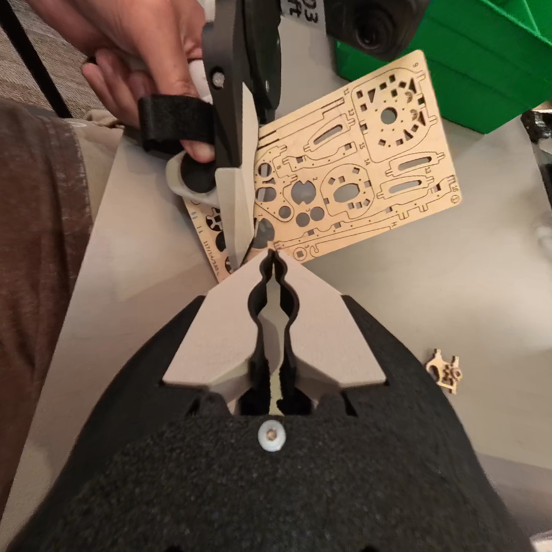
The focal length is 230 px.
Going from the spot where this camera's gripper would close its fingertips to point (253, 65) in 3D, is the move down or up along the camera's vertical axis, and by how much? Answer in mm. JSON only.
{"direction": "up", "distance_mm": 95}

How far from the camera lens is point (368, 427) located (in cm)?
5.1

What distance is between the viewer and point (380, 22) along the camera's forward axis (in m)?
0.120

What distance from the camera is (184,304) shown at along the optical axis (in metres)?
0.161

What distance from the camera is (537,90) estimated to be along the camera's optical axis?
0.930 ft

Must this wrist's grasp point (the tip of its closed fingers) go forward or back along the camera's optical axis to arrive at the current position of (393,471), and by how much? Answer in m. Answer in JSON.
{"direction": "back", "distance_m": 0.108}

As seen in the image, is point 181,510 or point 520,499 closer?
point 181,510

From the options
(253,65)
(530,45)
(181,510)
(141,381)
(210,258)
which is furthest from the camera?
(530,45)

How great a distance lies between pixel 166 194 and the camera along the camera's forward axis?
0.578 ft

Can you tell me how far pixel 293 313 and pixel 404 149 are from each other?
0.392 ft

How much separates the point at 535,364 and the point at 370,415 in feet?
1.133

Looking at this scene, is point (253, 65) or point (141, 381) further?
point (253, 65)

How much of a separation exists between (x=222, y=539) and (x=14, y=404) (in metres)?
0.204

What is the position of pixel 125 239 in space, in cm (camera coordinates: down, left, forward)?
(-2.5, 10.3, 15.9)

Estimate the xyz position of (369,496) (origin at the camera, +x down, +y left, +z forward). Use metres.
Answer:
(0.039, -0.017, 0.041)

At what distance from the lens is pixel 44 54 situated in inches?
32.45

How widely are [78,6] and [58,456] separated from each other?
9.21 inches

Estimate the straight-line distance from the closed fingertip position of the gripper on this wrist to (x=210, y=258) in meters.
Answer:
0.049

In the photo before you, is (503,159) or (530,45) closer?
(530,45)

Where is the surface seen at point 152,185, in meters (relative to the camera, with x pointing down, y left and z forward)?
(-0.069, 0.093, 0.175)

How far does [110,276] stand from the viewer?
15.1 cm

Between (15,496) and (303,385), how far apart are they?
0.528 ft

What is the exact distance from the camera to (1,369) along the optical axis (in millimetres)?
155

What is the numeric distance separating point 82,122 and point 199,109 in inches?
8.36

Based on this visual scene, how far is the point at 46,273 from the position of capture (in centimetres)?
17.6

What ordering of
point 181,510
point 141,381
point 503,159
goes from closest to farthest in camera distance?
point 181,510, point 141,381, point 503,159

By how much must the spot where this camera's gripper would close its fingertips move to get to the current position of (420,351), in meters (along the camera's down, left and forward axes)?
(0.085, -0.135, 0.063)
